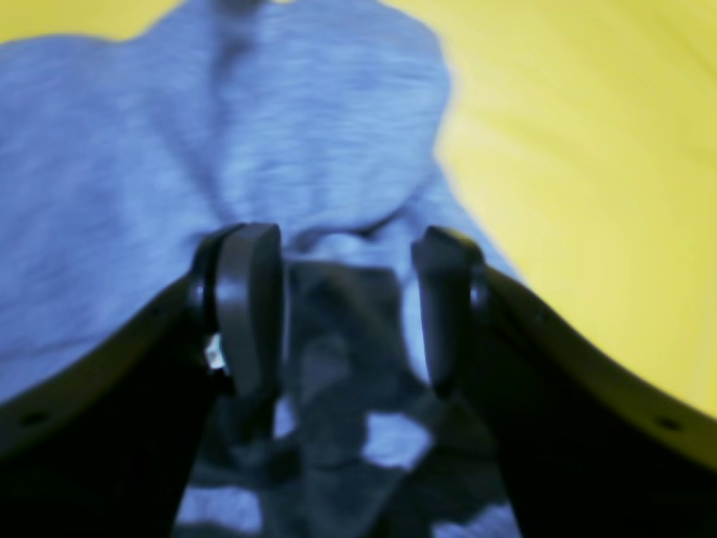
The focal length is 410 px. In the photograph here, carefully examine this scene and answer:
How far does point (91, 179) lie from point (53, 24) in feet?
0.226

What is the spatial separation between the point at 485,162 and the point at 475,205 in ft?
0.070

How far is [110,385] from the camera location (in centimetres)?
6.0

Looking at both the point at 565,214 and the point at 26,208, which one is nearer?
the point at 26,208

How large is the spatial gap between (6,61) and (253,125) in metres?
0.100

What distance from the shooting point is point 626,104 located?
8.45 inches

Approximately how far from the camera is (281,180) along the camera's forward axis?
0.483ft

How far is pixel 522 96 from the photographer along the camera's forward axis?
0.659 ft

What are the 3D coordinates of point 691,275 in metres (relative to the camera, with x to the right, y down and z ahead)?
(0.169, 0.003, 0.212)

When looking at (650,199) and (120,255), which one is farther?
(650,199)

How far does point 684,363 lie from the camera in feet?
0.675

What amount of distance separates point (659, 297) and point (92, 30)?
282 mm

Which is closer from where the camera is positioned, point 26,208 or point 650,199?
point 26,208

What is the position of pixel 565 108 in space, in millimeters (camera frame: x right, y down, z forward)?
(102, -79, 206)

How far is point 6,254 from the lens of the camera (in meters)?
0.132

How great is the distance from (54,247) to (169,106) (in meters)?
0.064

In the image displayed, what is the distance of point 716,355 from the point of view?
211 mm

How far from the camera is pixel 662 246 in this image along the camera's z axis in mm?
210

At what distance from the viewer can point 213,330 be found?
0.084 metres

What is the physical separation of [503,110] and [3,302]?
0.702ft

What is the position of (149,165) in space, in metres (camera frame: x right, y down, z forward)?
(-0.073, -0.036, 0.140)
